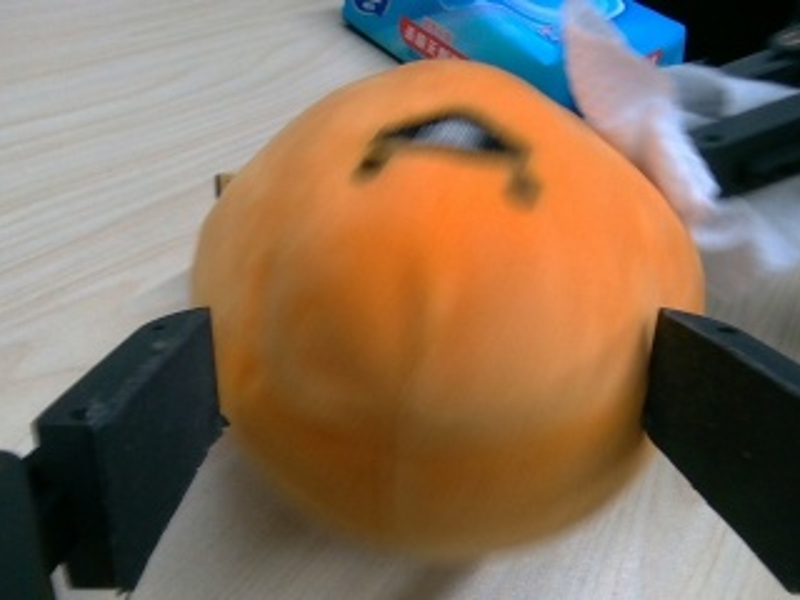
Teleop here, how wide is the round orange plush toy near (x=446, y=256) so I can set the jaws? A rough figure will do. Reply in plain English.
In reality, the round orange plush toy near (x=446, y=256) is 9 cm wide.
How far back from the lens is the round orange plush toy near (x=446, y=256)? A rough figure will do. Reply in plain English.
The depth of the round orange plush toy near (x=446, y=256) is 9 cm.
